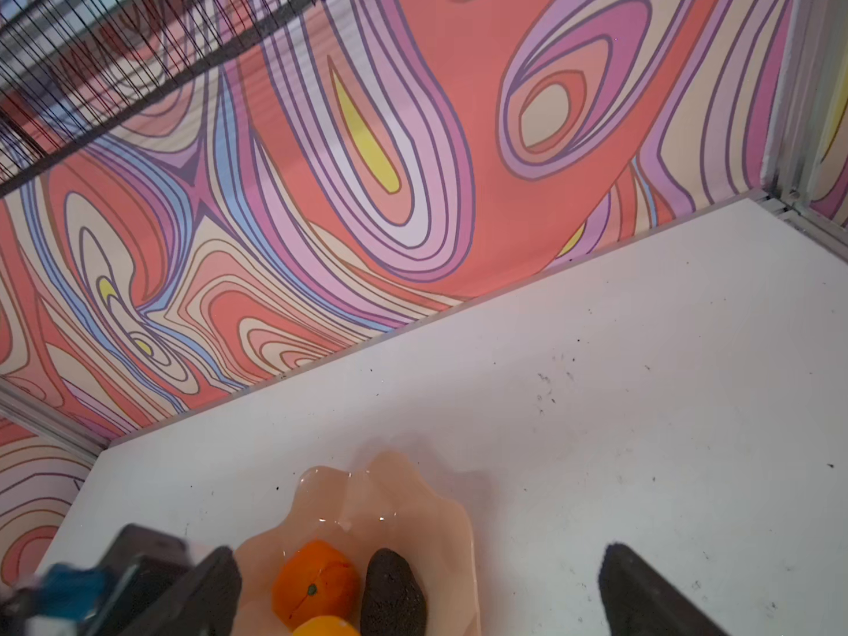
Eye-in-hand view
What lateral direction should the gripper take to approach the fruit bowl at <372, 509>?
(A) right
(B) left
(B) left

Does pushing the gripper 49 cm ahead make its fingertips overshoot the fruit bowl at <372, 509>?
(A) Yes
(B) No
(A) Yes

